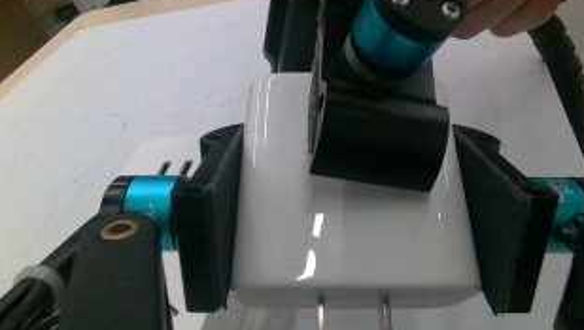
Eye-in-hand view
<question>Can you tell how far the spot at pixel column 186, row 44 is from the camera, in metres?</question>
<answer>Depth: 0.408 metres.</answer>
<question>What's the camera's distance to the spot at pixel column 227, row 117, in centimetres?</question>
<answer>The spot at pixel column 227, row 117 sits about 29.8 centimetres away.</answer>
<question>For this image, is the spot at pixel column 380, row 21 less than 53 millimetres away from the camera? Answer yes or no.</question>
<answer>no</answer>
